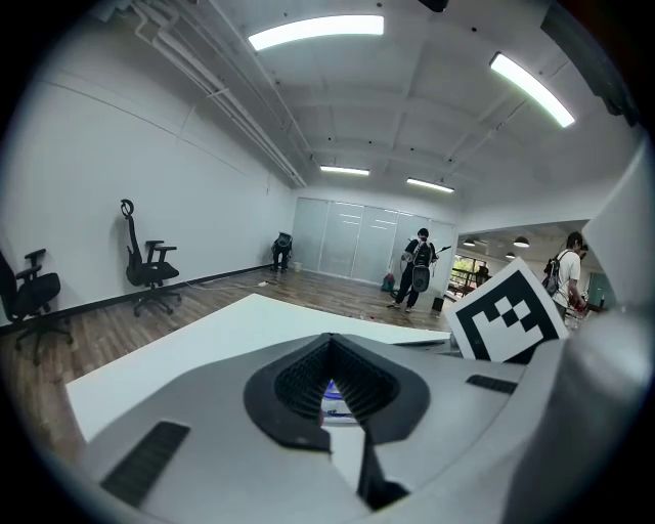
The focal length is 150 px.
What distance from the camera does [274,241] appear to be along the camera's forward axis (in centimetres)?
417.4

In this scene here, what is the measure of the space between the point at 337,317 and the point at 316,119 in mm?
3990

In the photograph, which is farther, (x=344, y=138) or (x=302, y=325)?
(x=344, y=138)

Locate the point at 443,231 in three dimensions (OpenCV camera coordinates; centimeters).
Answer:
(349.9, -88.7, 395.5)

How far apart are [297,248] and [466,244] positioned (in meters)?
5.575

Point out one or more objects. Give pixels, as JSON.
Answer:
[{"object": "pack", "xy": [335, 391]}]

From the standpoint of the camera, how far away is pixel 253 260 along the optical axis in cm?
342.9

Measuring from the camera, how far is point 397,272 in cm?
429.0

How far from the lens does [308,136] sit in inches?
131.17

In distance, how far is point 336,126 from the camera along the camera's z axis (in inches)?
112.06

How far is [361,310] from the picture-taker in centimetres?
237.0

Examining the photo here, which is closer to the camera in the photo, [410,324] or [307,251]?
[410,324]

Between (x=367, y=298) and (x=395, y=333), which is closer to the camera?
(x=395, y=333)

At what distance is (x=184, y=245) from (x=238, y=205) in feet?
4.327

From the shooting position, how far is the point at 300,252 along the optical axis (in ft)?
15.648

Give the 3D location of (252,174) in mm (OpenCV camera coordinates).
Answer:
(-1576, -1835, 2822)

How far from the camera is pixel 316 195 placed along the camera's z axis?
4607 mm

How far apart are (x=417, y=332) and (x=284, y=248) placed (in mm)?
3587
